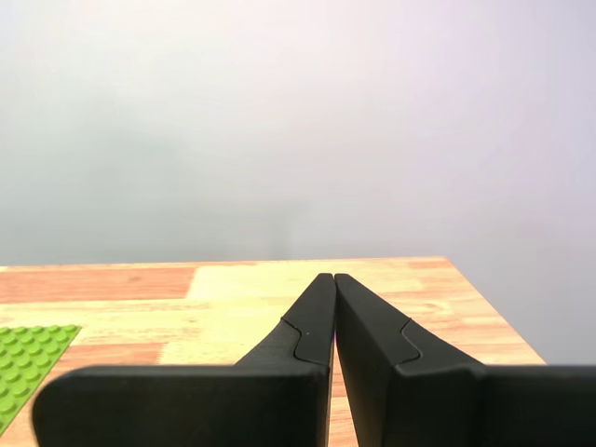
What is the depth value of point (390, 385)? A rough figure will do. Tell me briefly.
6 centimeters or so.
Depth estimate for point (201, 251), please. A rough figure will do. Tell me briefly.
Depth: 109 centimeters.
Let me check the distance from point (28, 153) to point (201, 251). A rough figure will do. Tell me briefly.
Straight line: 51 centimeters.
What's the camera depth reading for point (272, 239)? A rough figure will do. Tell me briefly.
109 centimeters, roughly.
What's the range from the camera to point (520, 311)? A rough figure will do. Answer in a sentence.
It's 124 centimeters away.
What distance is point (258, 236) from the camera at? A rough figure will do. Tell me briefly.
Roughly 108 centimeters from the viewpoint.
What is the depth value of point (28, 153)? A rough figure will do. Tell me briefly.
94 centimeters from the camera.
